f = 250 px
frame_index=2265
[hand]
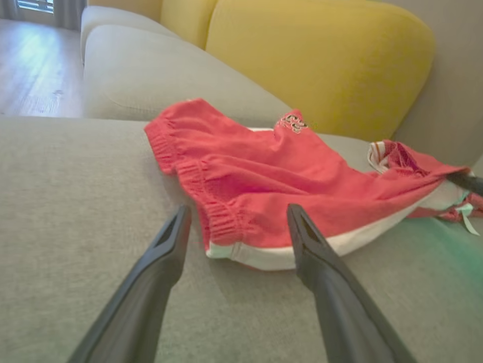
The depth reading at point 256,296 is 146 millimeters.
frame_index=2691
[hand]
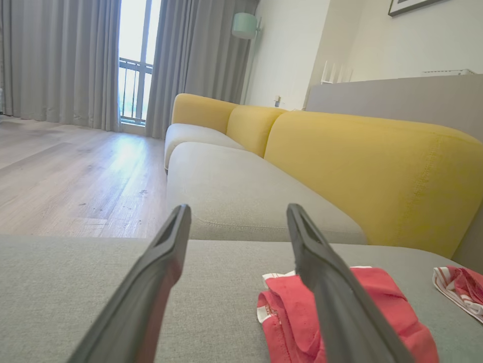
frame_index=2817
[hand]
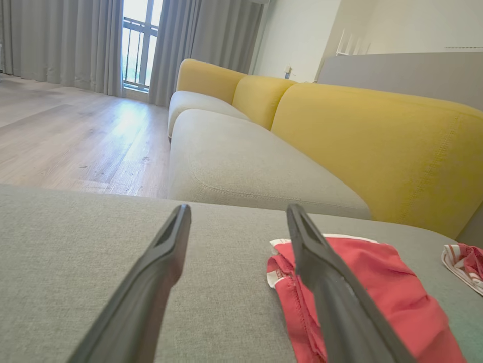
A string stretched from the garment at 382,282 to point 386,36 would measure 1882 millimeters.
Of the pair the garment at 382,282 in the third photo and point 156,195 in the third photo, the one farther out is point 156,195 in the third photo.
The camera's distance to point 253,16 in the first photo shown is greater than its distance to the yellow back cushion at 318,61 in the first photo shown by 299 millimeters.
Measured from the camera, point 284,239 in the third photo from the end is 157 millimeters away.
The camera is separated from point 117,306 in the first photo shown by 59 millimeters.
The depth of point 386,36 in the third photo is 1603 millimeters.
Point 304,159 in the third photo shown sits 940 millimeters from the camera.
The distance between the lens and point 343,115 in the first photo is 710 millimeters.
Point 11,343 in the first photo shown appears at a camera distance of 94 millimeters.
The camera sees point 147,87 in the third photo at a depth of 3439 millimeters.
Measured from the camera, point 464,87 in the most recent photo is 880 millimeters away.
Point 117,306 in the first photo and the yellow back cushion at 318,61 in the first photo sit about 839 millimeters from each other.
